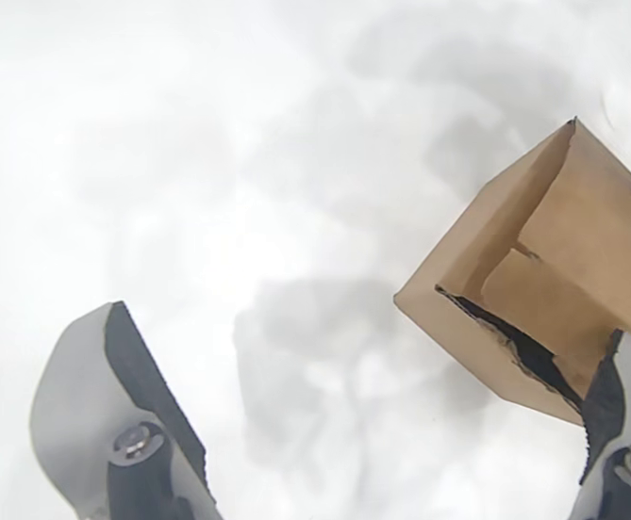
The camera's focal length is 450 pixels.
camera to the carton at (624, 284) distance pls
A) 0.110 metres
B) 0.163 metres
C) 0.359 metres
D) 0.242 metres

A)

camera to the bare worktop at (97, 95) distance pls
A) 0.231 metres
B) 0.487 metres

A)

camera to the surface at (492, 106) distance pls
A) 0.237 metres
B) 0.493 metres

A)

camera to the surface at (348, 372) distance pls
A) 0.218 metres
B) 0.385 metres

A)

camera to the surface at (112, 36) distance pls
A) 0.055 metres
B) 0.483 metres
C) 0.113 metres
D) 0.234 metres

D)

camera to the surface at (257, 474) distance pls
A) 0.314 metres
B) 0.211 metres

B)

